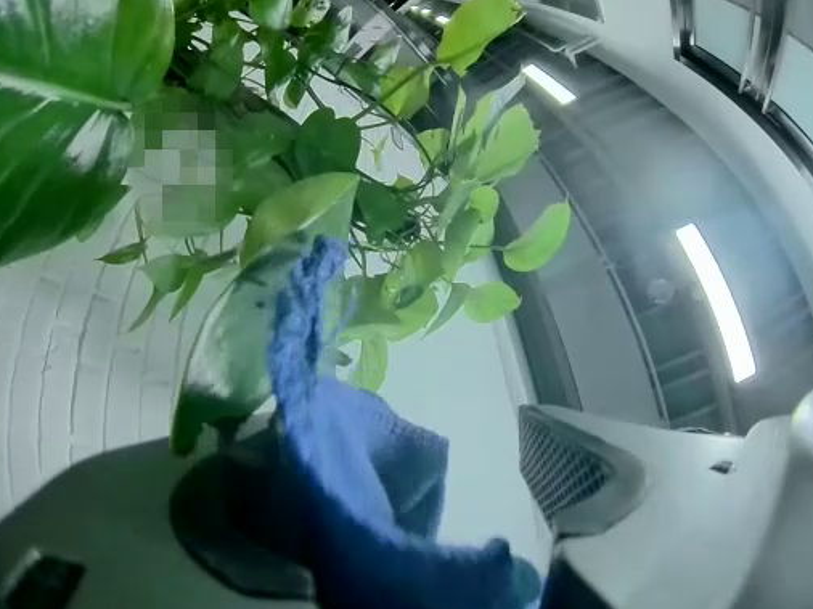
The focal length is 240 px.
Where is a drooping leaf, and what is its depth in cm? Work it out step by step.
Position in the image: (487, 301)
Edges: (466, 313), (513, 289)
Size in pixels = sqrt((513 - 466)**2 + (313 - 289)**2) = 53 px
Real size ~ 10.8 cm
Distance from the camera = focal length * real size / size in pixels = 240 * 10.8 / 53 = 48.9 cm
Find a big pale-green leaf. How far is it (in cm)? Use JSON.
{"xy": [542, 241], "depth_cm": 41.2}
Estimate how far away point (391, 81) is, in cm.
33.6
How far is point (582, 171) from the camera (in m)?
2.172
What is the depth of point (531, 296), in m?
2.169
